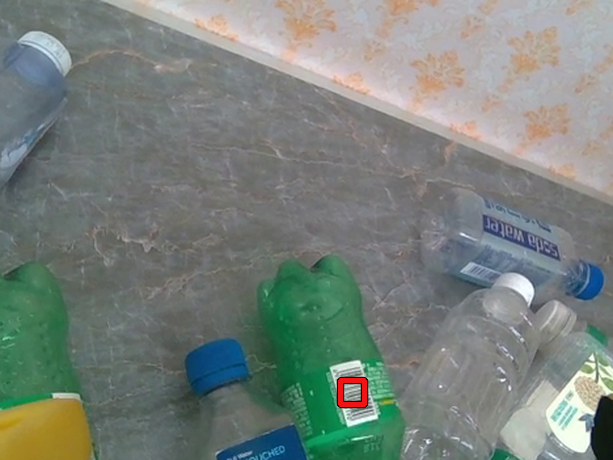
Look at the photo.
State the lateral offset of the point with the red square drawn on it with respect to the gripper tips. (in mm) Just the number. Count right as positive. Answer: 8
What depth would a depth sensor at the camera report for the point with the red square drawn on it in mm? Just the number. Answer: 260
